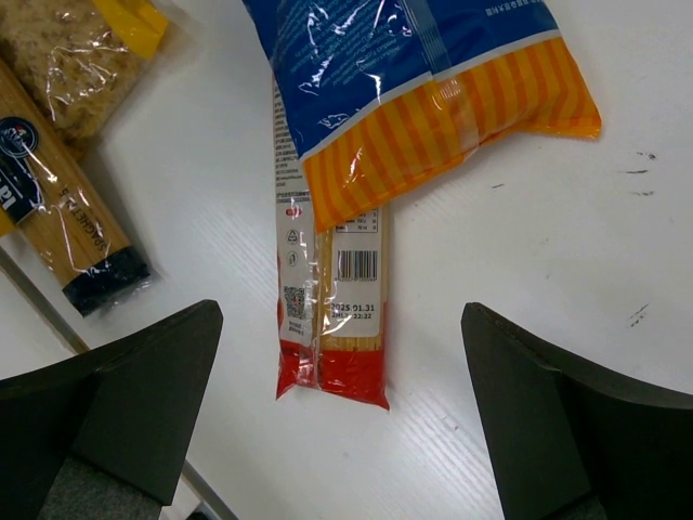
Q1. Is the yellow-orange bag at 395,87 left or right of the gripper, and by how much? (in inches)
A1. 1.0 in right

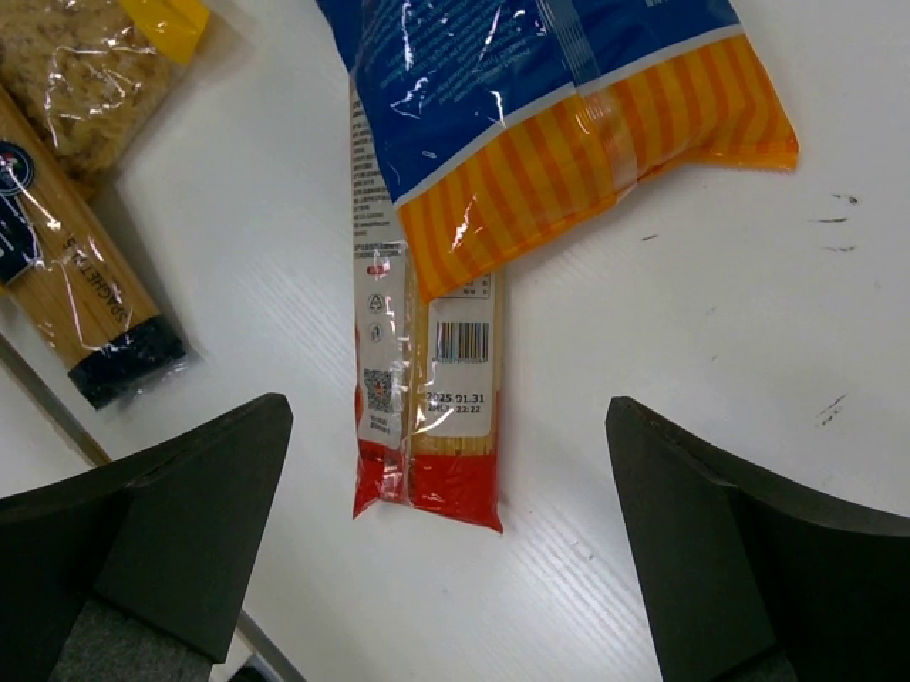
Q2. Is the yellow-orange bag at 519,114 left or right of the gripper, and by how much? (in inches)
A2. 1.0 in right

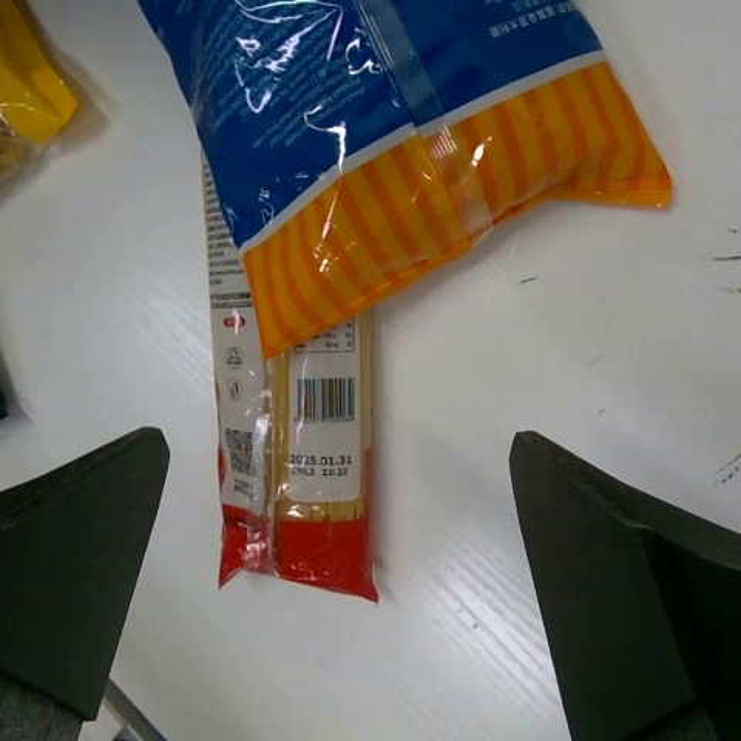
Q3. Is the yellow-orange bag at 374,131 left or right of the gripper, and by how much? (in inches)
A3. 0.4 in right

